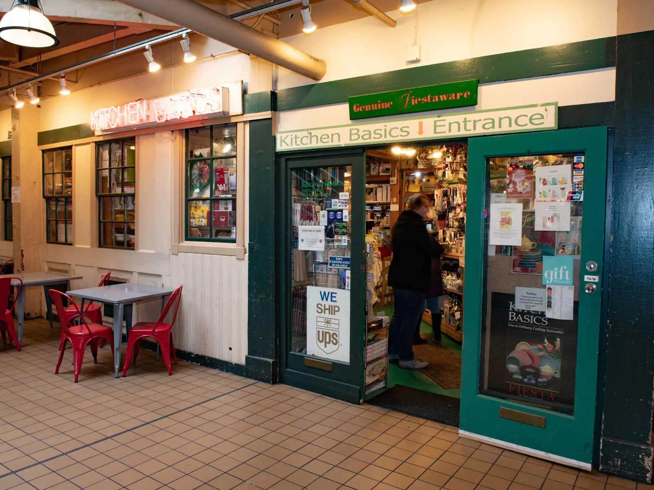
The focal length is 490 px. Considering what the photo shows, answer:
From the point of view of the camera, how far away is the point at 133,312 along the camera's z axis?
656cm

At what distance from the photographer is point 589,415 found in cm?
347

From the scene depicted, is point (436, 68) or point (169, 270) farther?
point (169, 270)

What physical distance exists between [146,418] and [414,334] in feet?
10.7

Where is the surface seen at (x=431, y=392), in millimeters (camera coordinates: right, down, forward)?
(1044, 1477, 4949)

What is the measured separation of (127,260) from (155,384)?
2138mm

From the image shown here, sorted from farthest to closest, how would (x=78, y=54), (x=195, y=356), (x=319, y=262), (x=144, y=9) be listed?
(x=78, y=54)
(x=195, y=356)
(x=319, y=262)
(x=144, y=9)

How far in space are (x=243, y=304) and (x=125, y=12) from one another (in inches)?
127

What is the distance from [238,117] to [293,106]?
28.3 inches

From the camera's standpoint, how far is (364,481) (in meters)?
3.29

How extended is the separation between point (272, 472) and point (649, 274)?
2.89 m

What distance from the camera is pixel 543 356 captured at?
374cm

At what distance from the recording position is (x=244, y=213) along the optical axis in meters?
5.38

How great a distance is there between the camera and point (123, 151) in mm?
6850

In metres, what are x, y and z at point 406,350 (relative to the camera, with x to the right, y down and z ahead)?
(0.91, 1.22, 5.69)

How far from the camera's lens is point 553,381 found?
12.1 feet

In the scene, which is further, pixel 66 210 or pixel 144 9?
pixel 66 210

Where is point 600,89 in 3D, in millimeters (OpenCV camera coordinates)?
(1898, -1077, 3448)

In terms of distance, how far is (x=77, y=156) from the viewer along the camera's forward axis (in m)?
7.41

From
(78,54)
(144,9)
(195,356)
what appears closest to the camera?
(144,9)

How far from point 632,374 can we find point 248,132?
408 cm

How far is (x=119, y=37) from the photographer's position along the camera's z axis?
21.4 feet
